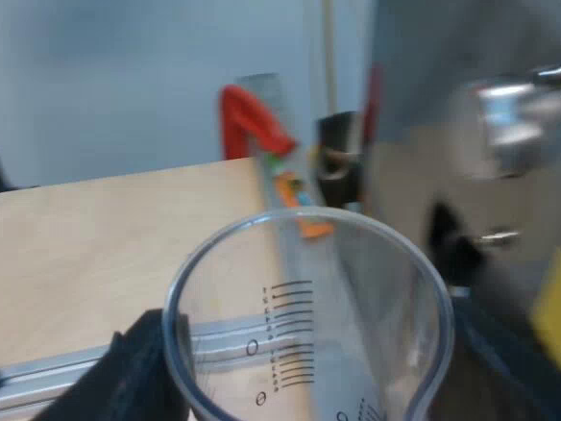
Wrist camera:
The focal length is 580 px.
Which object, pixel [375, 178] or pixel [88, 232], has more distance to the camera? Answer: pixel [88, 232]
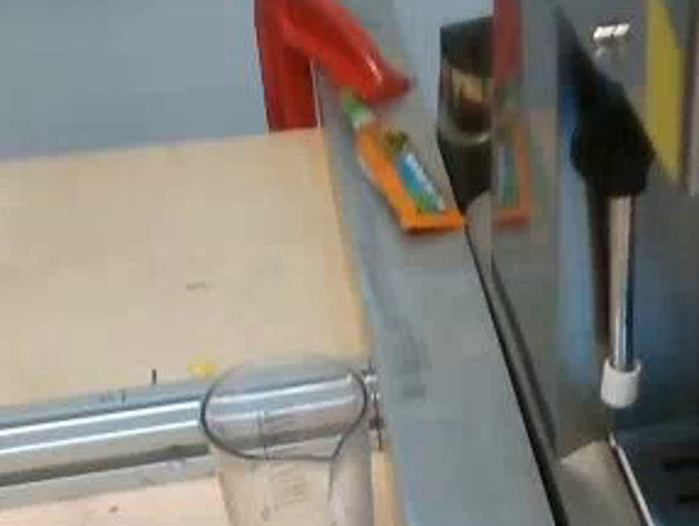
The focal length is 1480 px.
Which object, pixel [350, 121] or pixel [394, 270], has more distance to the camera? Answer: pixel [350, 121]
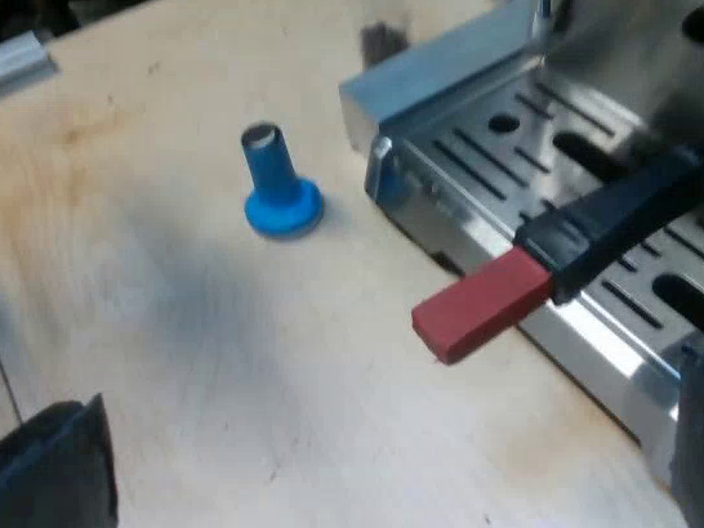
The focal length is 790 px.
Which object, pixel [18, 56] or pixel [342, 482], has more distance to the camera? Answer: pixel [18, 56]
